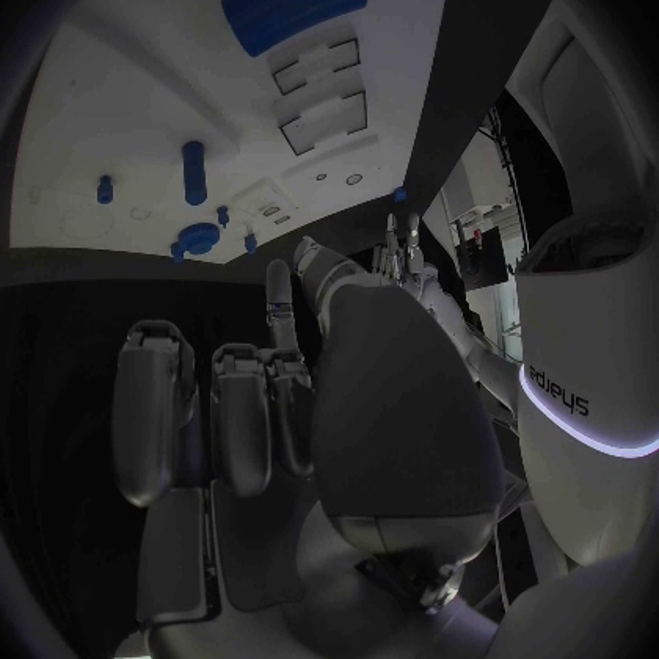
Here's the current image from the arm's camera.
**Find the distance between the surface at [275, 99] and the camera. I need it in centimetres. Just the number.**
11.6

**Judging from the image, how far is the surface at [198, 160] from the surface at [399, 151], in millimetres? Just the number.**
223

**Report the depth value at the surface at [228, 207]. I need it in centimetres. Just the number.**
23.3

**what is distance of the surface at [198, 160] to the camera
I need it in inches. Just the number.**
4.5

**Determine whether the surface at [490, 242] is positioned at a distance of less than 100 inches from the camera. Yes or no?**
Yes

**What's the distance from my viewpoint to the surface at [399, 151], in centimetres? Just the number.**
21.9

